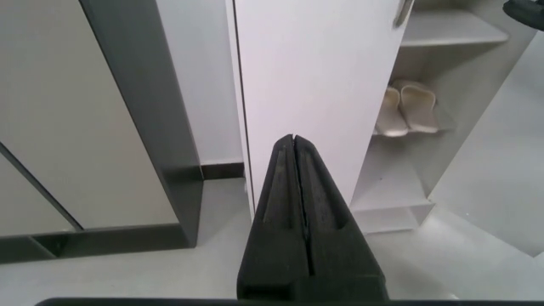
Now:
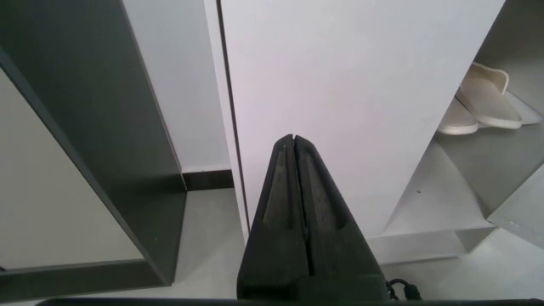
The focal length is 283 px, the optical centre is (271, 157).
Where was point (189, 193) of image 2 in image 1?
[205, 181]
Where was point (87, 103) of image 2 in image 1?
[154, 115]
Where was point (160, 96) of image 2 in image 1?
[188, 107]
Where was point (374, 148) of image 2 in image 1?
[334, 144]
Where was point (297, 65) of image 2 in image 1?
[283, 98]
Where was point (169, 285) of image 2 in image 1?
[193, 247]
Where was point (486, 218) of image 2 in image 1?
[427, 197]
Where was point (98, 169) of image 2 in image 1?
[159, 157]
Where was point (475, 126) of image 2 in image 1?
[405, 130]
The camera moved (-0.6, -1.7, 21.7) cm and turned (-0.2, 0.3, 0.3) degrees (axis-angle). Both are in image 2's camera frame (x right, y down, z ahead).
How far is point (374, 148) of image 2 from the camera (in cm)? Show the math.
In image 1: (334, 144)
Lens distortion: small
Without the rotation = (334, 144) rotated by (0.2, -0.3, -0.3) degrees = (332, 143)
Parallax in x = 332 − 374 = -42 px
Pixels from centre = 332 − 271 = 61 px
Depth = (focal length × move right − pixels from centre × move ahead) / parallax = (283 × (-0.6) − 61 × 21.7) / (-42) = (-169.8 − 1323.7) / (-42) = -1493.5 / (-42) = 35.6 cm
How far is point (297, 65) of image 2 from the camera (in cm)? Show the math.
In image 1: (283, 98)
Lens distortion: small
Without the rotation = (283, 98) rotated by (0.2, -0.3, -0.3) degrees = (281, 97)
Parallax in y = 97 − 65 = 32 px
Pixels from centre = 97 − 157 = -60 px
Depth = (focal length × move down − pixels from centre × move ahead) / parallax = (283 × (-1.7) − (-60) × 21.7) / 32 = (-481.1 − (-1302)) / 32 = 820.9 / 32 = 25.7 cm
